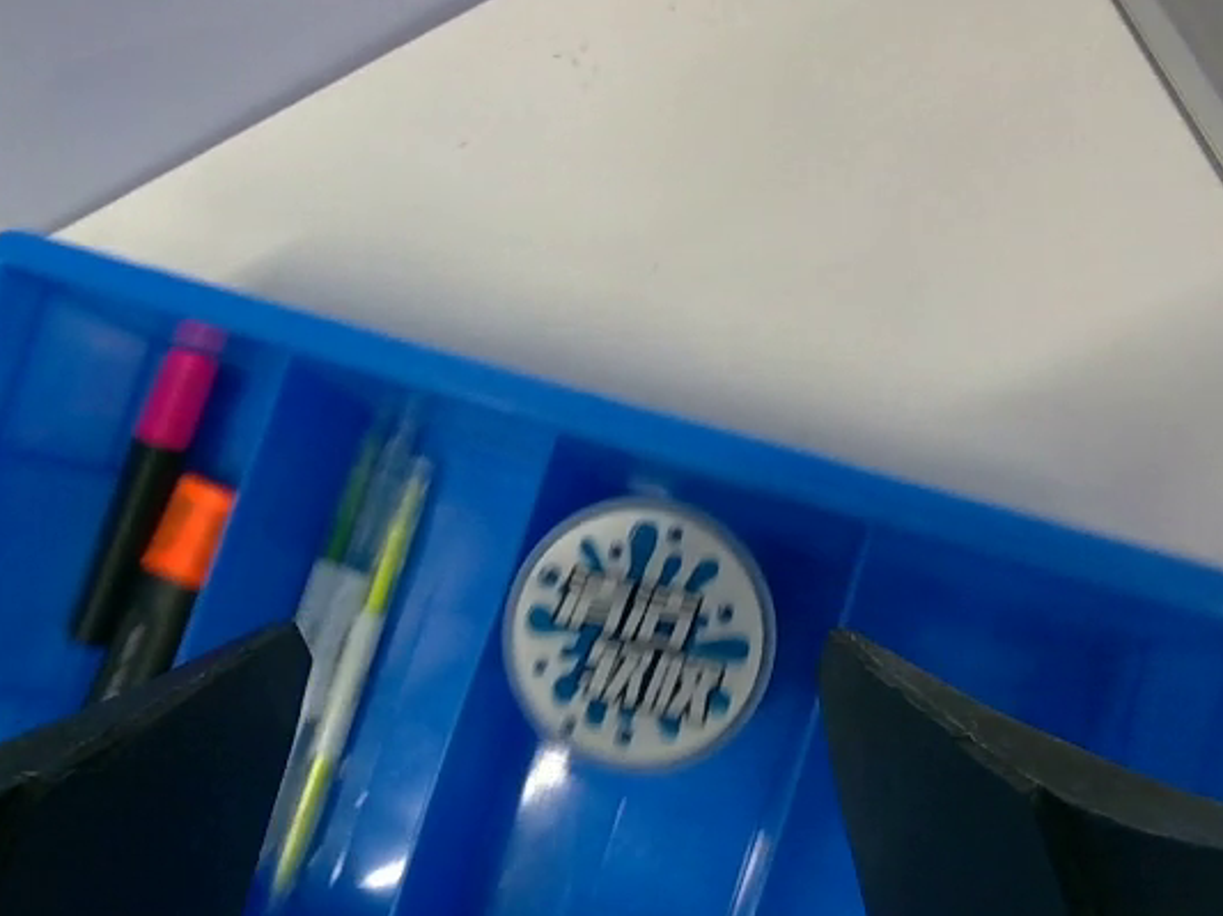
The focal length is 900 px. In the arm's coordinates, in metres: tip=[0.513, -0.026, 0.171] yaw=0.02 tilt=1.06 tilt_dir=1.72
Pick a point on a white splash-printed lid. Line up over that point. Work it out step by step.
White splash-printed lid: pixel (636, 630)
Spot straight below the gripper: (629, 659)
Offset right in the picture ≈ 0.002 m
Offset up in the picture ≈ 0.007 m
Picture right, in the arm's axes = (cos(yaw), sin(yaw)) = (cos(0.02), sin(0.02)) = (1.000, 0.020)
Picture up, in the arm's axes = (-sin(yaw), cos(yaw)) = (-0.020, 1.000)
Move = offset right × picture right + offset up × picture up = 0.002 × (1.000, 0.020) + 0.007 × (-0.020, 1.000) = (0.002, 0.007) m
New position = tip + move = (0.513, -0.026) + (0.002, 0.007) = (0.515, -0.019) m
Distance to move = √(0.002² + 0.007²) = 0.007 m
Lined up before moving (within 0.02 m)? 0.007 < 0.02, so yes
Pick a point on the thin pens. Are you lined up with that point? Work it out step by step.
Thin pens: pixel (352, 646)
Spot straight below the gripper: (629, 659)
Offset right in the picture ≈ -0.101 m
Offset up in the picture ≈ 0.007 m
Picture right, in the arm's axes = (cos(yaw), sin(yaw)) = (cos(0.02), sin(0.02)) = (1.000, 0.020)
Picture up, in the arm's axes = (-sin(yaw), cos(yaw)) = (-0.020, 1.000)
Move = offset right × picture right + offset up × picture up = -0.101 × (1.000, 0.020) + 0.007 × (-0.020, 1.000) = (-0.101, 0.005) m
New position = tip + move = (0.513, -0.026) + (-0.101, 0.005) = (0.412, -0.021) m
Distance to move = √((-0.101)² + 0.005²) = 0.101 m
Lined up (within 0.02 m)? 0.101 ≥ 0.02, so no
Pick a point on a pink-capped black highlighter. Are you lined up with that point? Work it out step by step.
Pink-capped black highlighter: pixel (180, 405)
Spot straight below the gripper: (629, 659)
Offset right in the picture ≈ -0.160 m
Offset up in the picture ≈ 0.086 m
Picture right, in the arm's axes = (cos(yaw), sin(yaw)) = (cos(0.02), sin(0.02)) = (1.000, 0.020)
Picture up, in the arm's axes = (-sin(yaw), cos(yaw)) = (-0.020, 1.000)
Move = offset right × picture right + offset up × picture up = -0.160 × (1.000, 0.020) + 0.086 × (-0.020, 1.000) = (-0.162, 0.083) m
New position = tip + move = (0.513, -0.026) + (-0.162, 0.083) = (0.351, 0.057) m
Distance to move = √((-0.162)² + 0.083²) = 0.182 m
Lined up (within 0.02 m)? 0.182 ≥ 0.02, so no
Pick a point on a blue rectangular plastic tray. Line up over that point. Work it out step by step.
Blue rectangular plastic tray: pixel (962, 611)
Spot straight below the gripper: (629, 659)
Offset right in the picture ≈ 0.083 m
Offset up in the picture ≈ 0.015 m
Picture right, in the arm's axes = (cos(yaw), sin(yaw)) = (cos(0.02), sin(0.02)) = (1.000, 0.020)
Picture up, in the arm's axes = (-sin(yaw), cos(yaw)) = (-0.020, 1.000)
Move = offset right × picture right + offset up × picture up = 0.083 × (1.000, 0.020) + 0.015 × (-0.020, 1.000) = (0.083, 0.017) m
New position = tip + move = (0.513, -0.026) + (0.083, 0.017) = (0.596, -0.009) m
Distance to move = √(0.083² + 0.017²) = 0.085 m
Lined up before moving (within 0.02 m)? 0.085 ≥ 0.02, so no
